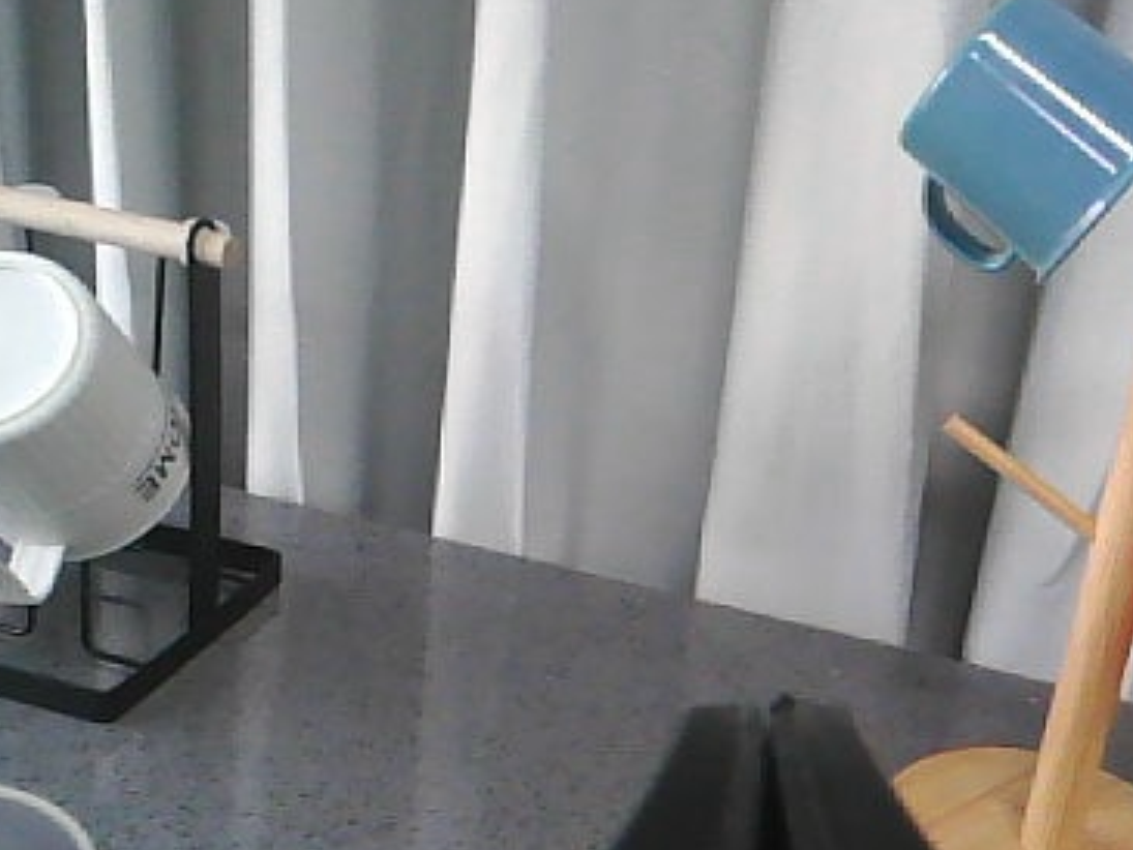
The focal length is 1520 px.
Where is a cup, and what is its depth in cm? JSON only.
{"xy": [1035, 128], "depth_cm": 47.5}
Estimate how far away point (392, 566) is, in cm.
72.0
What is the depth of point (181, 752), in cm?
56.8
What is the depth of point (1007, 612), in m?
0.708
